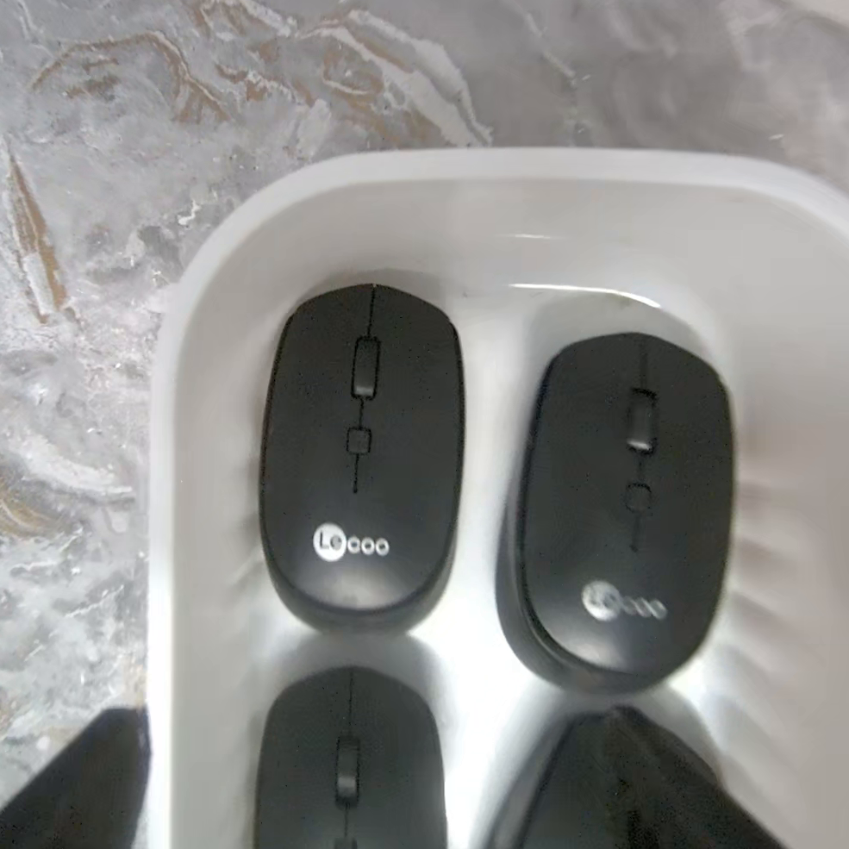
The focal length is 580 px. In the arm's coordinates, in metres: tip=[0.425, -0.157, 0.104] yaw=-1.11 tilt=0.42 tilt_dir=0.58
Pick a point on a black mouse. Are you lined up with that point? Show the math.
Black mouse: at (550, 848)
Spot straight below the gripper: (388, 612)
Error right in the picture ~ 0.046 m
Error up in the picture ~ -0.069 m
Picture right, in the arm's axes = (cos(yaw), sin(yaw)) = (cos(-1.11), sin(-1.11)) = (0.445, -0.896)
Picture up, in the arm's axes = (-sin(yaw), cos(yaw)) = (0.896, 0.445)
Move = error right * picture right + error up * picture up = 0.046 * (0.445, -0.896) + (-0.069) * (0.896, 0.445) = (-0.041, -0.072) m
New position = tip + move = (0.425, -0.157) + (-0.041, -0.072) = (0.384, -0.229) m
Length of the move = sqrt((-0.041)**2 + (-0.072)**2) = 0.083 m
Lined up (within 0.02 m)? 0.083 >= 0.02, so no
